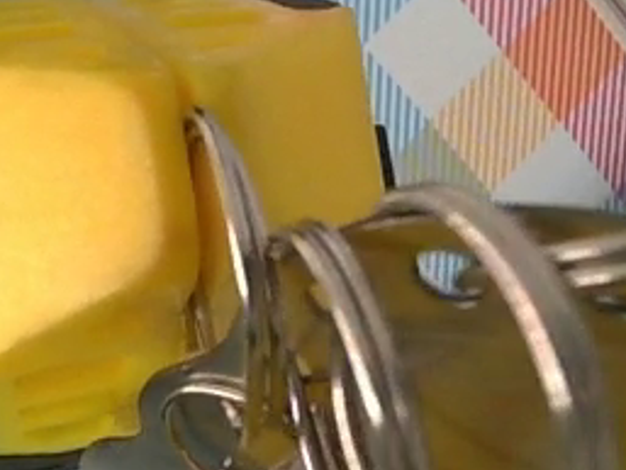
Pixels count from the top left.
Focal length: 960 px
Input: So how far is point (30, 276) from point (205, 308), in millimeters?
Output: 14mm
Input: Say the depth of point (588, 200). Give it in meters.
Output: 0.871m
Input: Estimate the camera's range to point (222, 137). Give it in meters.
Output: 0.070m
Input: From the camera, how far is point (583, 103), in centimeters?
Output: 84.9cm
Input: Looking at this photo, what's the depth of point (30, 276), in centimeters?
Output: 7.2cm
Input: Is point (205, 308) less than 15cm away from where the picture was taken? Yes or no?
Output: yes
